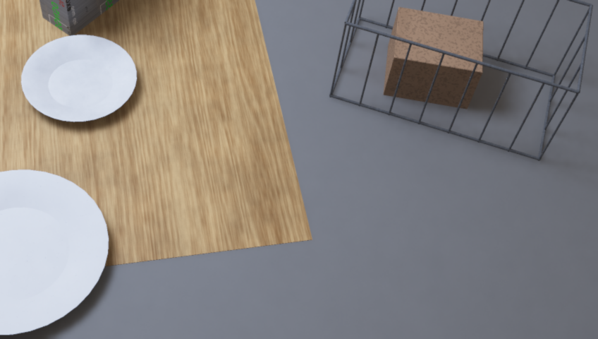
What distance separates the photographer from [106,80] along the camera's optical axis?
4.261 ft

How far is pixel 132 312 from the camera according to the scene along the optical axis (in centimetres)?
110.0

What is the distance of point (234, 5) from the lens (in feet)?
4.653

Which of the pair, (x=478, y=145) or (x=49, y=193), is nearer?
(x=49, y=193)

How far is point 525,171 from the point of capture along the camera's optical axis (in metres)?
1.290

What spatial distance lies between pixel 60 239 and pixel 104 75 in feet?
0.934

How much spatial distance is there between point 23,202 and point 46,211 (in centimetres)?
3.3

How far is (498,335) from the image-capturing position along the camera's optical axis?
113.6cm

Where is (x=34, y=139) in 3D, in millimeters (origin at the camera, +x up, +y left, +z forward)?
(42, 375, 1231)

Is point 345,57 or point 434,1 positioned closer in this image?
point 345,57

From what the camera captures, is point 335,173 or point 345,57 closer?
point 335,173

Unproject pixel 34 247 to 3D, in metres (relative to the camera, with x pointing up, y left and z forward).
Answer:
(-0.101, 0.345, 1.132)

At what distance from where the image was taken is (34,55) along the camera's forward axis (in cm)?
129.1

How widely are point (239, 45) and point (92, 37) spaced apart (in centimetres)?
22.5

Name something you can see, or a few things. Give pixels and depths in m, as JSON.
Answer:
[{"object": "plate", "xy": [79, 78], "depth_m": 1.296}, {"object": "box", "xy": [427, 61], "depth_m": 1.275}]

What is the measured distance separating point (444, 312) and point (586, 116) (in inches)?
17.04

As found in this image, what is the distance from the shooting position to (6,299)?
108.8 cm

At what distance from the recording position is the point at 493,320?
1.147 m
